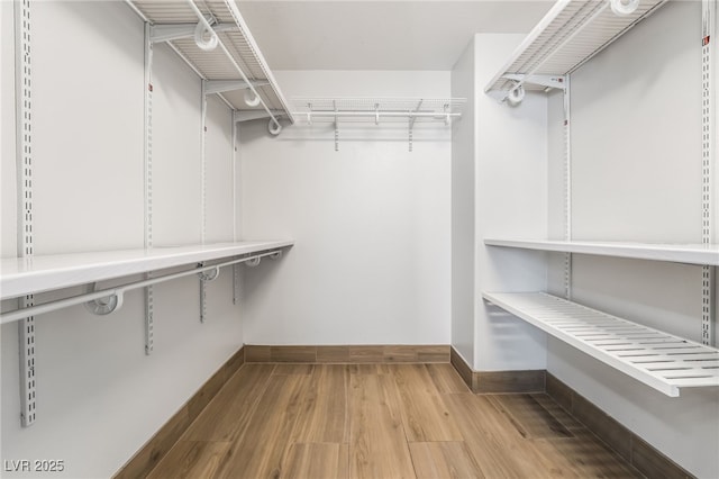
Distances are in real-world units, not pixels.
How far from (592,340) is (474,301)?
32.4 inches

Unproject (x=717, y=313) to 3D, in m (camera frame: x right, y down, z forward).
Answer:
(1.14, 0.23, 1.00)

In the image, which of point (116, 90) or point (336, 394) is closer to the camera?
point (116, 90)

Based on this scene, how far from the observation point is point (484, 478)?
1188 mm

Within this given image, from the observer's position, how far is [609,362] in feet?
3.02

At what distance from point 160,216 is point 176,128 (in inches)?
17.0

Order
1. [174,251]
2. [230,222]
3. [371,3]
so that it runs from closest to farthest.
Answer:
1. [174,251]
2. [371,3]
3. [230,222]

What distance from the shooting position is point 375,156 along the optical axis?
2254 millimetres

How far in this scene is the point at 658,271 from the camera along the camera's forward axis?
3.89 feet

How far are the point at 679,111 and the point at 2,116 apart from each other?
6.59 ft

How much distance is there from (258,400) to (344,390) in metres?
0.48

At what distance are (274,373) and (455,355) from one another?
1.23 m

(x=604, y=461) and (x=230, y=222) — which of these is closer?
(x=604, y=461)

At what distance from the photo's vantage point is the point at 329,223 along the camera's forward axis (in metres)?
2.27

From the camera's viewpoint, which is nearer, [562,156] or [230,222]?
[562,156]

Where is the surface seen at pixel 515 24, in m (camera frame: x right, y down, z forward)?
(0.87, -1.20, 1.76)

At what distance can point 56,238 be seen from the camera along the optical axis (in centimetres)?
86

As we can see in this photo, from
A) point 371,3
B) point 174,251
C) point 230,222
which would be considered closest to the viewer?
point 174,251

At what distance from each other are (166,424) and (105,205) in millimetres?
941

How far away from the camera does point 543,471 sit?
122 cm

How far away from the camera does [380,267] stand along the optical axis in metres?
2.27

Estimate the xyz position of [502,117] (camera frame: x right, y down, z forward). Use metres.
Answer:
(0.85, -0.72, 1.87)

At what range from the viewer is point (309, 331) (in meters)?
2.27
